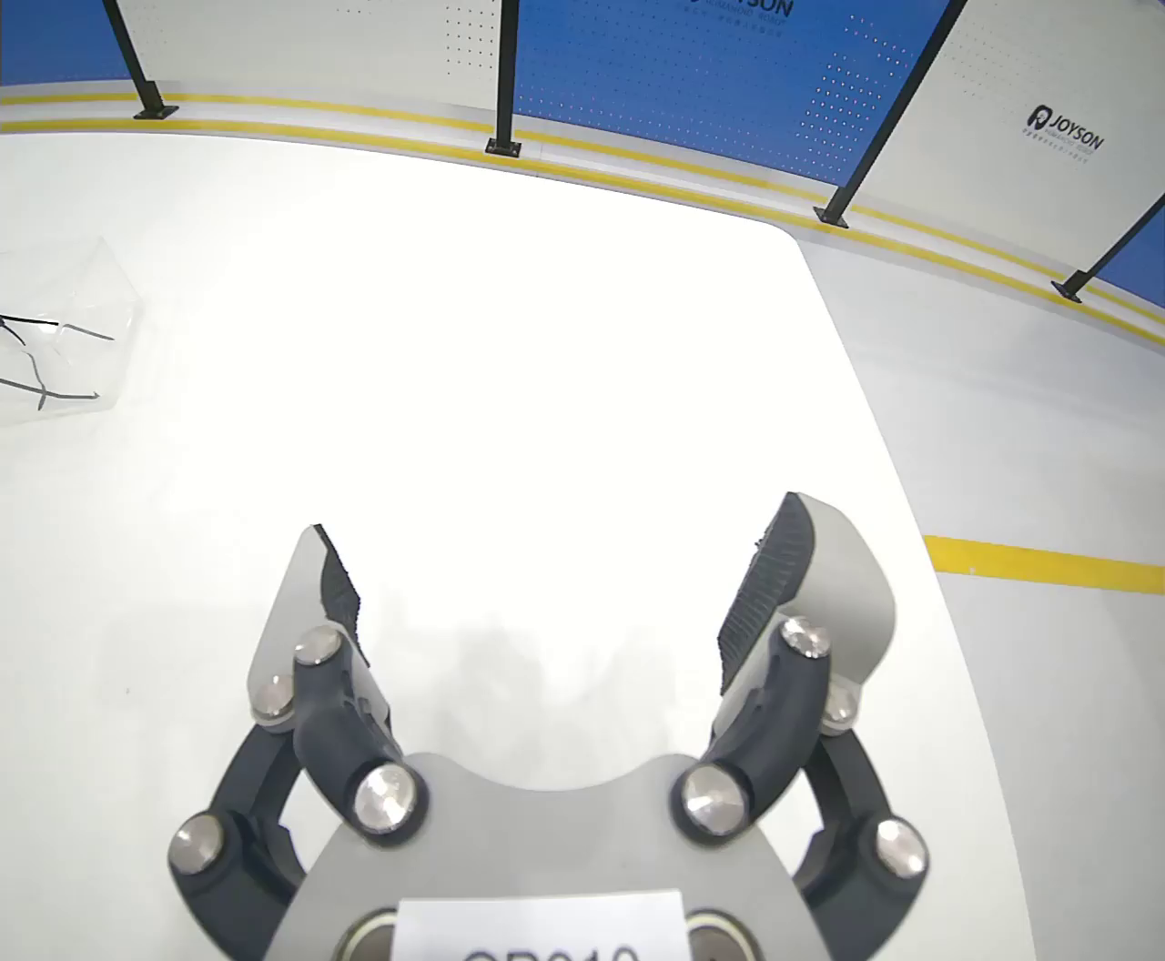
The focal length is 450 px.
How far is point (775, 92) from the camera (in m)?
1.579
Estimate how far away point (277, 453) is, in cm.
22.0
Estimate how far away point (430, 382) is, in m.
0.260
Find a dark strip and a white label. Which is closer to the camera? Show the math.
Dark strip: pixel (843, 195), depth: about 186.6 cm
White label: pixel (644, 925), depth: about 4.7 cm
Comparison: 4.7 < 186.6
Answer: white label
